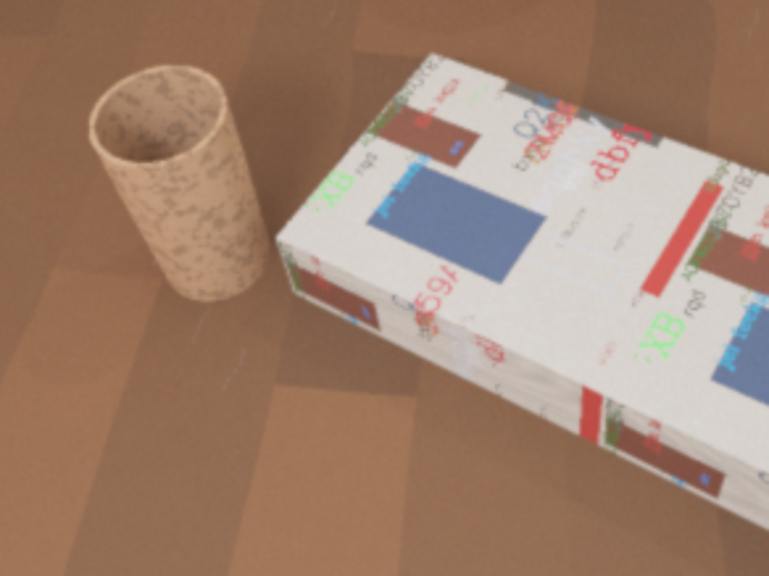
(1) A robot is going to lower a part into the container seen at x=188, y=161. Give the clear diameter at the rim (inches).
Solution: 1.7
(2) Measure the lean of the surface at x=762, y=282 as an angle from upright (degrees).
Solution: 90
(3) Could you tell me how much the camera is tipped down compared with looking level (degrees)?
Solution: 55
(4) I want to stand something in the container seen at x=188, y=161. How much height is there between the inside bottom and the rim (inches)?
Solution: 3.1
